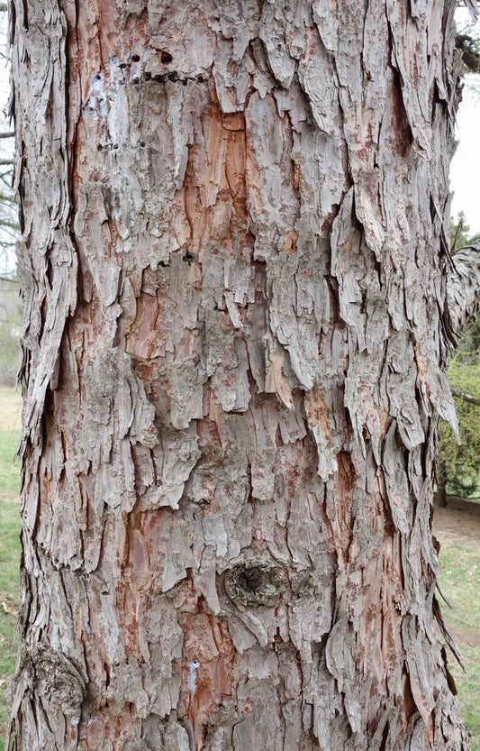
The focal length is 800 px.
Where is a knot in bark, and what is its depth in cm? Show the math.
Pixel: (254, 584)
Edges: (224, 583), (285, 586)
Apparent span = √((285 - 224)² + (586 - 583)²) = 61 px
Actual span ≈ 6.0 cm
Depth = focal length · actual span / apparent span = 800 · 6.0 / 61 = 78.7 cm
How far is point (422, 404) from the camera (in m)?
0.82
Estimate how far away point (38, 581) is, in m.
0.83
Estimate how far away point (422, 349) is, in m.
0.82
